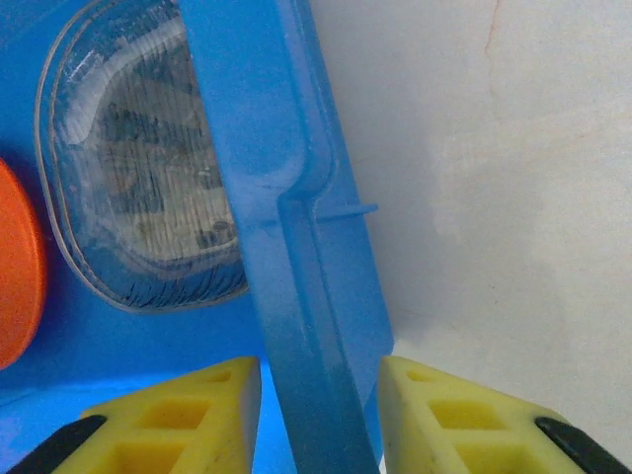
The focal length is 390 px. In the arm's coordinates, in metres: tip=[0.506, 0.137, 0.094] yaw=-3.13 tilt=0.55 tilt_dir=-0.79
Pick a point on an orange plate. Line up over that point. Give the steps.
Orange plate: at (23, 262)
Spot straight below the gripper: (319, 375)
Error right in the picture ≈ -0.223 m
Error up in the picture ≈ 0.005 m
Picture right, in the arm's axes = (cos(yaw), sin(yaw)) = (cos(-3.13), sin(-3.13)) = (-1.000, -0.012)
Picture up, in the arm's axes = (-sin(yaw), cos(yaw)) = (0.012, -1.000)
Move = error right × picture right + error up × picture up = -0.223 × (-1.000, -0.012) + 0.005 × (0.012, -1.000) = (0.223, -0.002) m
New position = tip + move = (0.506, 0.137) + (0.223, -0.002) = (0.729, 0.135) m
Length of the move = √(0.223² + (-0.002)²) = 0.223 m
Lined up before moving (within 0.02 m)? 0.223 ≥ 0.02, so no
